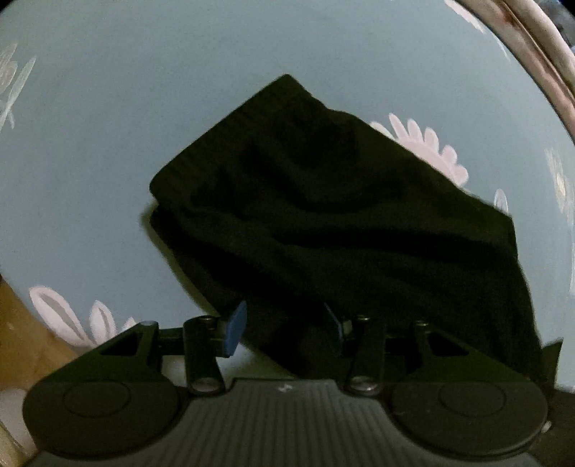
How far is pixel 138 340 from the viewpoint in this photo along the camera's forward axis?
82 millimetres

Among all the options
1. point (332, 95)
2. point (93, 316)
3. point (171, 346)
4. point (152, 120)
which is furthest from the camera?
point (332, 95)

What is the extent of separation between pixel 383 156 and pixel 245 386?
7.01 inches

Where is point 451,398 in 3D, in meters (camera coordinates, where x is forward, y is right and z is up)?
(0.051, 0.042, -0.040)

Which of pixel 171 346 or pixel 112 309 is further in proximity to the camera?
pixel 112 309

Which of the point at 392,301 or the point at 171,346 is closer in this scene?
the point at 171,346

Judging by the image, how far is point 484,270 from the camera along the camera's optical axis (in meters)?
0.195

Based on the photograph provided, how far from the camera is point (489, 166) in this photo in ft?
0.846

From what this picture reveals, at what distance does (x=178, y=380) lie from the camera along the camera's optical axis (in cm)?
15.2

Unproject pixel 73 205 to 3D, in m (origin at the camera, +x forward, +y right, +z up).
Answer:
(0.159, -0.165, 0.030)

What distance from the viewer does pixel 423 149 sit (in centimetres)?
23.3

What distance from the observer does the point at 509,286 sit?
19.6cm

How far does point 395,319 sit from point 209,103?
0.733 feet

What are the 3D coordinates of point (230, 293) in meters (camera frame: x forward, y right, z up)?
(0.164, -0.035, -0.030)

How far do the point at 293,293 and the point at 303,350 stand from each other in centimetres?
4.1

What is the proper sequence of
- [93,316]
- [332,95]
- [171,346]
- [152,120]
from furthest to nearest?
[332,95] > [152,120] > [93,316] > [171,346]

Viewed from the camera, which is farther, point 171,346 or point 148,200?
point 148,200

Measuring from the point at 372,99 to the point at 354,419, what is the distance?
0.262m

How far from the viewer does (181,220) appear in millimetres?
153

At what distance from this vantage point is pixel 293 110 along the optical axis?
17.2 centimetres

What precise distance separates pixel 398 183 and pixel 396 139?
73 millimetres

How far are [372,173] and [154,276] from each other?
6.61 inches

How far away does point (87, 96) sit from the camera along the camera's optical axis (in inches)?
6.58
